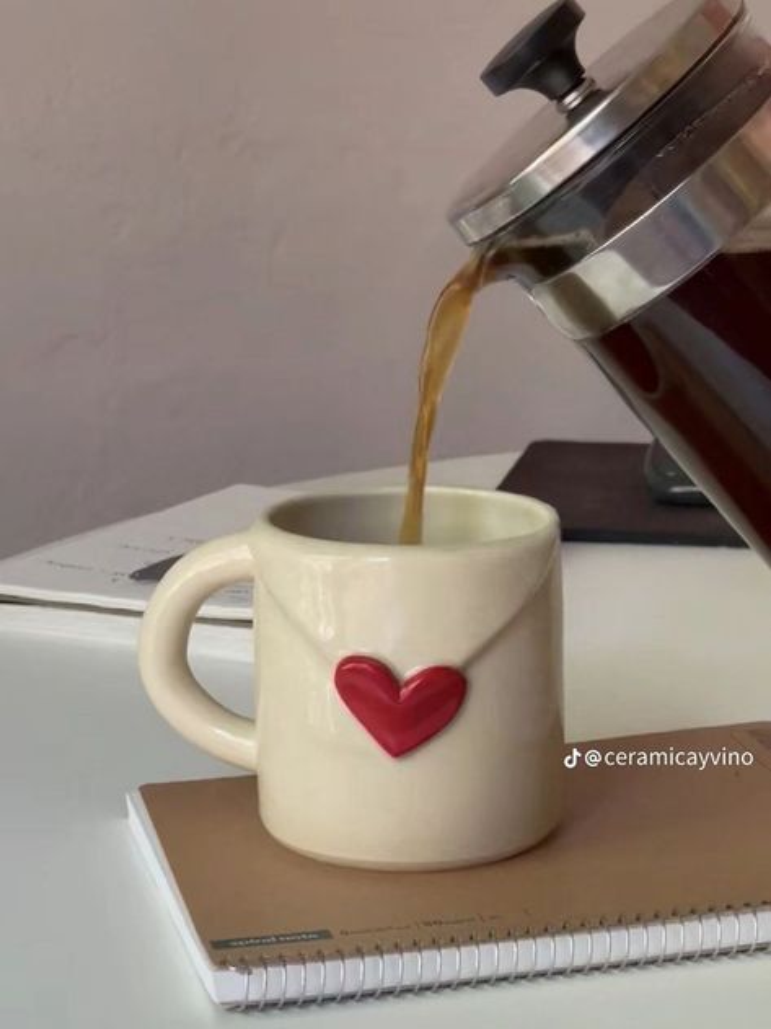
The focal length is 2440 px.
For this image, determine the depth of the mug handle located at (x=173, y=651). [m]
0.734
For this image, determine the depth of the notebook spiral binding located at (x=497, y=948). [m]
0.635
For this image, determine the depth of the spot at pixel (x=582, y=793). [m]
0.739
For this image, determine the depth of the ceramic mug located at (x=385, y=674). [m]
0.678
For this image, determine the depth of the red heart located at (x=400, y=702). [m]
0.672
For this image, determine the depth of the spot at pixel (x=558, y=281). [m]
0.698
